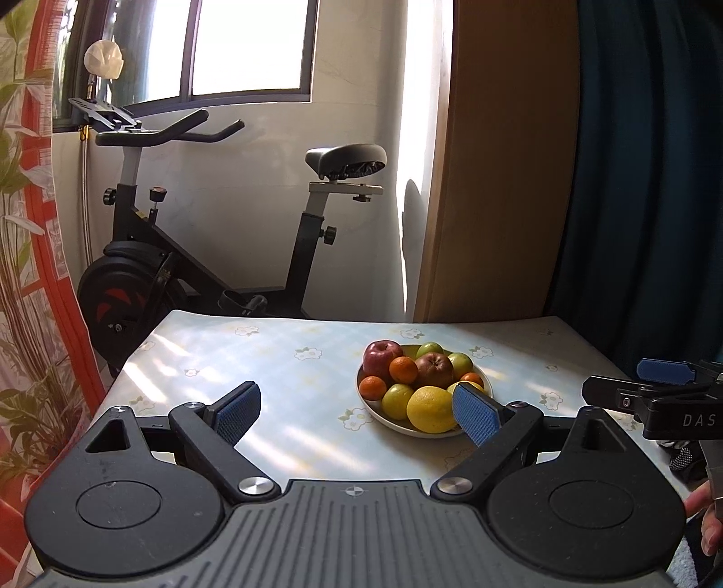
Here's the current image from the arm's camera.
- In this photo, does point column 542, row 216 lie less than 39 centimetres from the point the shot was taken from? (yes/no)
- No.
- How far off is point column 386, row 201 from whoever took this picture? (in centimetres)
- 108.4 centimetres.
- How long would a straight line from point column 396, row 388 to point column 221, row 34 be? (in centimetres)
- 140.1 centimetres.
